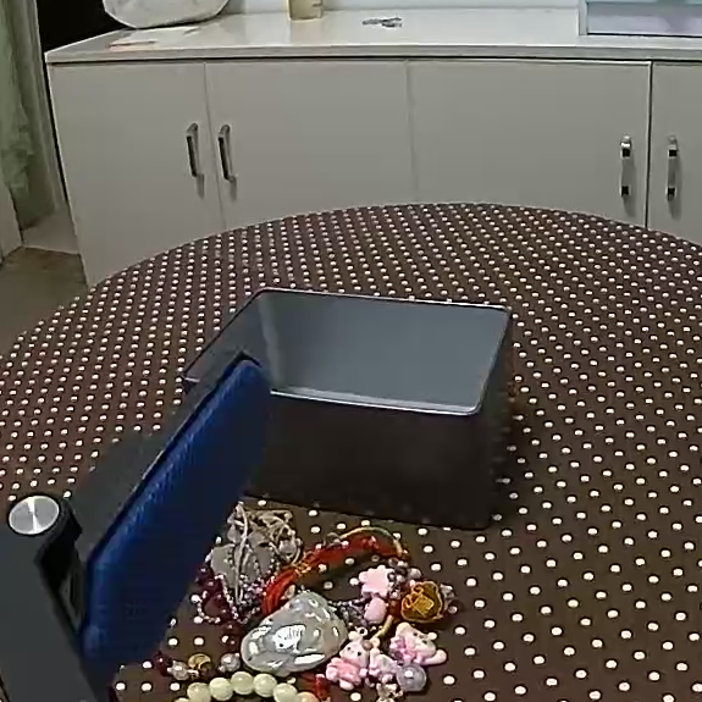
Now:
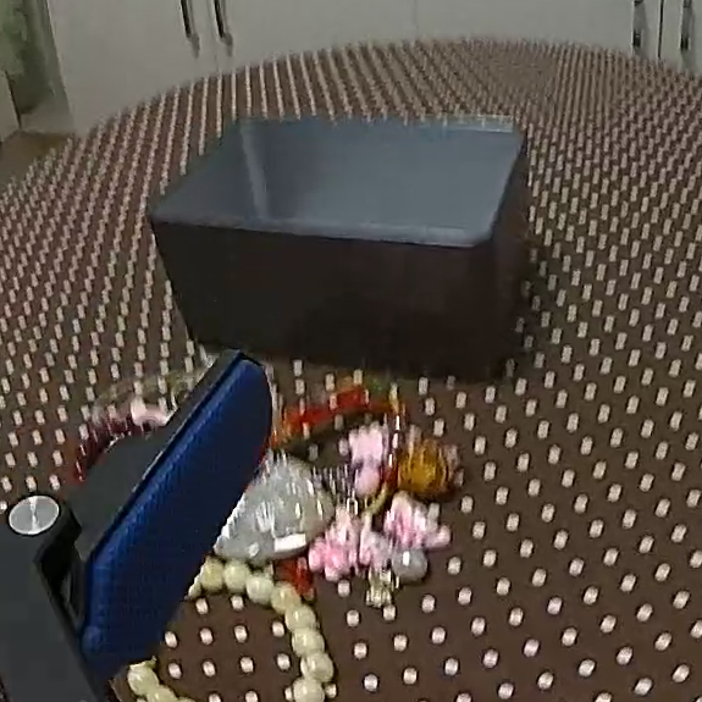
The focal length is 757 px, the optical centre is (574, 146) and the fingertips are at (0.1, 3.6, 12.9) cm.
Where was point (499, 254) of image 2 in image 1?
[487, 421]
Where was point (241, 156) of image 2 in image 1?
[259, 329]
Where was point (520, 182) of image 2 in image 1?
[507, 354]
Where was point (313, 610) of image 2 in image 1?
out of view
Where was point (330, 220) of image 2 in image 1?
[338, 390]
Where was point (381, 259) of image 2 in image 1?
[383, 424]
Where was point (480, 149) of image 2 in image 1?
[471, 326]
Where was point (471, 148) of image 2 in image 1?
[464, 325]
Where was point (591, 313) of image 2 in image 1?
[570, 468]
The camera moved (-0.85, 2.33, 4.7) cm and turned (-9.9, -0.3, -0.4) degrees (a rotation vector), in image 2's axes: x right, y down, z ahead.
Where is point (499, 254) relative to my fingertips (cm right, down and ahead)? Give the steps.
Match in image 1: (487, 421)
Lens distortion: too large to triangulate
Depth by eye ≈ 26.5 cm
Right of the camera = (x - centre x) * depth / focal length = (499 - 574) * 26.5 / 757 = -2.6 cm
Down from the camera = (y - centre y) * depth / focal length = (254 - 146) * 26.5 / 757 = 3.8 cm
Offset = (right, down, depth) - fingertips = (-2.6, 3.8, 26.5) - (0.1, 3.6, 12.9) = (-2.7, 0.2, 13.6) cm
Would the fingertips close on that exact spot? no
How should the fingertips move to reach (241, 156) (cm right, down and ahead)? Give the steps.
Match in image 1: (259, 329)
Lens distortion: too large to triangulate
Depth by eye ≈ 30.4 cm
Right of the camera ≈ -14.4 cm
Down from the camera ≈ 0.4 cm
Offset = (right, down, depth) - fingertips = (-14.4, 0.4, 30.4) - (0.1, 3.6, 12.9) = (-14.5, -3.2, 17.5) cm
Would the fingertips close on that exact spot? no
